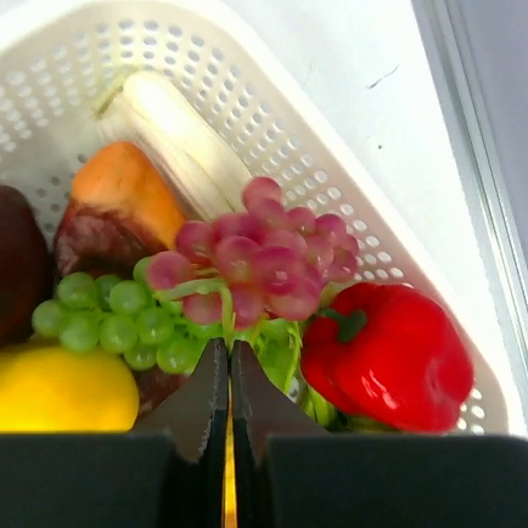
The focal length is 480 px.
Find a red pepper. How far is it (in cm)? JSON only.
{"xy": [387, 352], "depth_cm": 22.9}
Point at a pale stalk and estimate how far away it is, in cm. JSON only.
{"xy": [177, 133], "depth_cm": 25.3}
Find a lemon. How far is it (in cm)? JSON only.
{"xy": [54, 388], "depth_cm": 21.3}
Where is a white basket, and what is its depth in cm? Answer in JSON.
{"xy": [324, 155], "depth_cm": 24.2}
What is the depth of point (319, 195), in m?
0.271
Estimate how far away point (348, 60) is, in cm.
32.9
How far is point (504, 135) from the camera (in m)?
0.379
